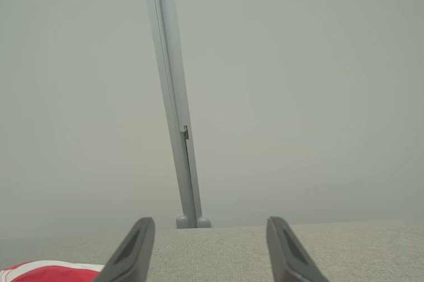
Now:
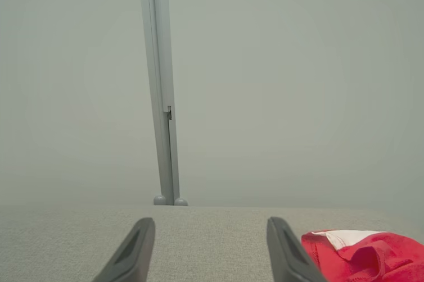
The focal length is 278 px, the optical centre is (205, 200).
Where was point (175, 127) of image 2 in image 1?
[193, 147]
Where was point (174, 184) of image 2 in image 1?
[196, 204]
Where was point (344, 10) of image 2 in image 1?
[360, 11]
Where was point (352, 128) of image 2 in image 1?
[380, 132]
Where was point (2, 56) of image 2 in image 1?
[22, 92]
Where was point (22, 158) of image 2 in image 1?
[46, 188]
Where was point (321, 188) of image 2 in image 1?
[351, 197]
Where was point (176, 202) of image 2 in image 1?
[199, 222]
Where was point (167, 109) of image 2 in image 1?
[184, 128]
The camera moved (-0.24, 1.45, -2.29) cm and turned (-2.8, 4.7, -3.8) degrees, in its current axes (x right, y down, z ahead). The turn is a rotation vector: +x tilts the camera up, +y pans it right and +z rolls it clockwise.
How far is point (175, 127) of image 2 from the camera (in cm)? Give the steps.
In image 1: (193, 147)
Lens distortion: small
Corrected for the turn = (193, 147) rotated by (2.8, -4.7, 3.8) degrees = (174, 131)
Disparity in y = 131 - 127 = 4 px, too small to triangulate
Estimated depth ≈ 73.9 cm
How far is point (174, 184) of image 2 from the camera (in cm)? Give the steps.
In image 1: (196, 204)
Lens distortion: small
Corrected for the turn = (196, 204) rotated by (2.8, -4.7, 3.8) degrees = (173, 189)
Disparity in y = 189 - 184 = 5 px, too small to triangulate
Estimated depth ≈ 81.9 cm
